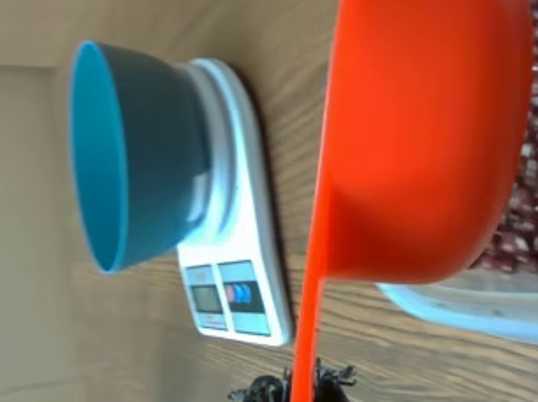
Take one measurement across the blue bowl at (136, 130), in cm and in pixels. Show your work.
Physical size ≈ 13.6 cm
Edge pixels: (138, 53), (138, 260)
Size in pixels = 260 - 53 = 207 px
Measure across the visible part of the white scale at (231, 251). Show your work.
Physical size ≈ 21.0 cm
Edge pixels: (198, 60), (242, 339)
Size in pixels = √((242 - 198)² + (339 - 60)²) = 282 px
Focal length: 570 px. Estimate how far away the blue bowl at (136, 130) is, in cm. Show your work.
Distance = focal length × physical size / size in pixels = 570 × 13.6 / 207 = 37.4 cm
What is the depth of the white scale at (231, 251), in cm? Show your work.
Distance = focal length × physical size / size in pixels = 570 × 21.0 / 282 = 42.4 cm
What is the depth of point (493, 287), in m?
0.184
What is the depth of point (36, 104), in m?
1.103
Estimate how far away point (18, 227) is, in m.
1.073
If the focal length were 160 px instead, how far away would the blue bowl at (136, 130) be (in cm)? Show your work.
Distance = focal length × physical size / size in pixels = 160 × 13.6 / 207 = 10.5 cm
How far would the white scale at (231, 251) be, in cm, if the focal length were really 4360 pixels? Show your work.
Distance = focal length × physical size / size in pixels = 4360 × 21.0 / 282 = 324.7 cm
